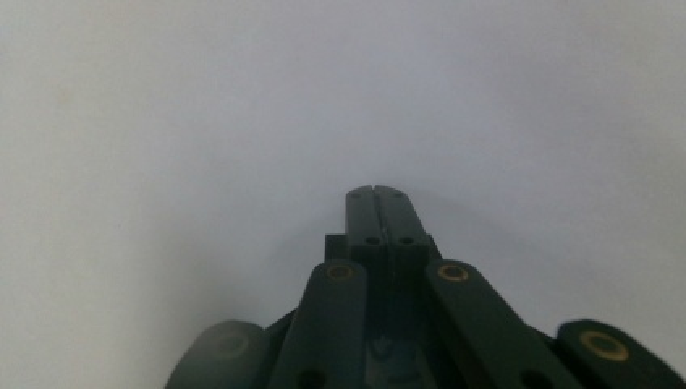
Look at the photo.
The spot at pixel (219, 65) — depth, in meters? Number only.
0.131
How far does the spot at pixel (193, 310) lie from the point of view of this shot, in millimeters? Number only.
117
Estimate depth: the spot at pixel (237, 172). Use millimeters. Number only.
122
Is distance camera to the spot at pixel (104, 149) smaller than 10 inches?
yes
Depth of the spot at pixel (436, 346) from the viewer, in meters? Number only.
0.063
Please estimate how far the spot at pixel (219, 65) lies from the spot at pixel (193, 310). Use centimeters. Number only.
8.8
